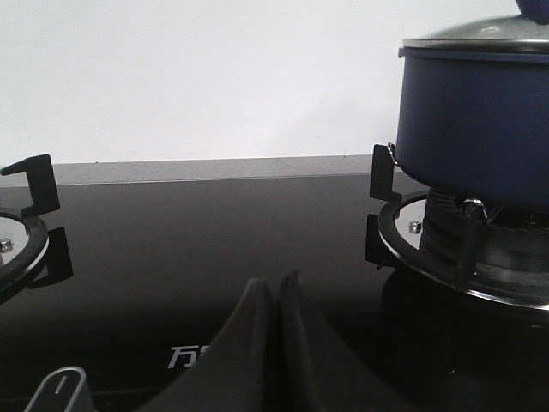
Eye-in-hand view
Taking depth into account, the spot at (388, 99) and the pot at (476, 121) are 326 millimetres apart.
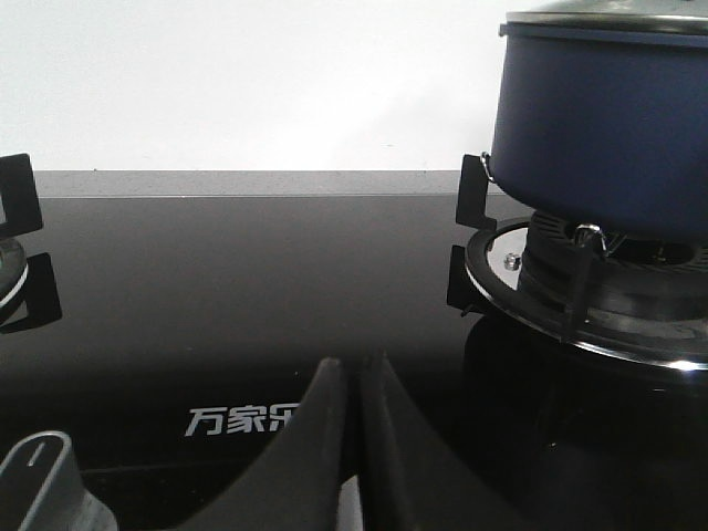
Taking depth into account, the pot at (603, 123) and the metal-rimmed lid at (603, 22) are 39 millimetres apart.
